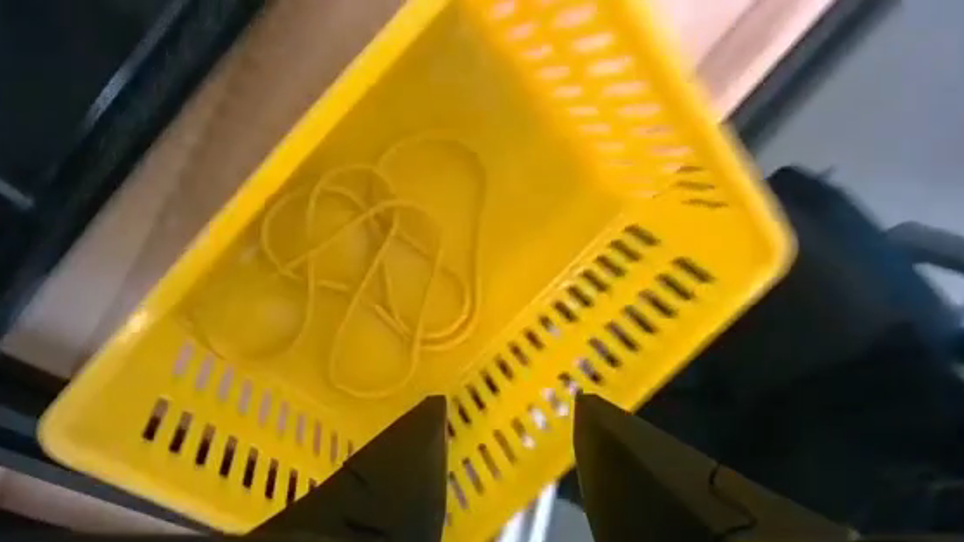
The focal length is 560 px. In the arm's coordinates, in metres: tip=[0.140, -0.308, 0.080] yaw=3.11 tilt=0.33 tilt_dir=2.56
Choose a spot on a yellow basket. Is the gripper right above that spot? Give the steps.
Yellow basket: at (499, 236)
Going straight down, the gripper lands at: (422, 253)
Offset right in the picture ≈ 0.026 m
Offset up in the picture ≈ 0.003 m
Picture right, in the arm's axes = (cos(yaw), sin(yaw)) = (cos(3.11), sin(3.11)) = (-1.000, 0.032)
Picture up, in the arm's axes = (-sin(yaw), cos(yaw)) = (-0.032, -1.000)
Move = offset right · picture right + offset up · picture up = 0.026 · (-1.000, 0.032) + 0.003 · (-0.032, -1.000) = (-0.026, -0.002) m
Goal = tip + move = (0.140, -0.308) + (-0.026, -0.002) = (0.114, -0.310) m
Length of the move = √((-0.026)² + (-0.002)²) = 0.026 m
Lined up (within 0.02 m)? 0.026 ≥ 0.02, so no
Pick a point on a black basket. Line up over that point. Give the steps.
Black basket: at (49, 83)
Going straight down, the gripper lands at: (422, 253)
Offset right in the picture ≈ -0.089 m
Offset up in the picture ≈ 0.054 m
Picture right, in the arm's axes = (cos(yaw), sin(yaw)) = (cos(3.11), sin(3.11)) = (-1.000, 0.032)
Picture up, in the arm's axes = (-sin(yaw), cos(yaw)) = (-0.032, -1.000)
Move = offset right · picture right + offset up · picture up = -0.089 · (-1.000, 0.032) + 0.054 · (-0.032, -1.000) = (0.087, -0.057) m
Goal = tip + move = (0.140, -0.308) + (0.087, -0.057) = (0.227, -0.365) m
Length of the move = √(0.087² + (-0.057)²) = 0.104 m
Lined up before moving (within 0.02 m)? 0.104 ≥ 0.02, so no
